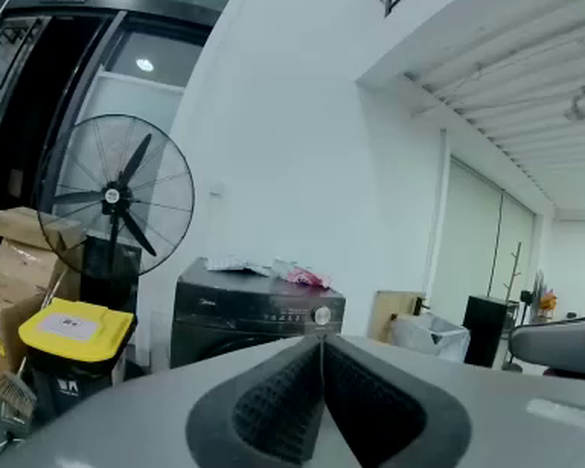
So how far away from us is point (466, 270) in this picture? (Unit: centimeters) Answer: 239.8 cm
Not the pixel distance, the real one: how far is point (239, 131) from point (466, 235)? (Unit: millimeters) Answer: 2763 mm
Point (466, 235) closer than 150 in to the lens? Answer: Yes
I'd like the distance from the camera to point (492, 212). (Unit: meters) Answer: 2.590 m
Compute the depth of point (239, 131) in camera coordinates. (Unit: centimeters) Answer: 138.5 cm
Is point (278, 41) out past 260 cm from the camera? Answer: No
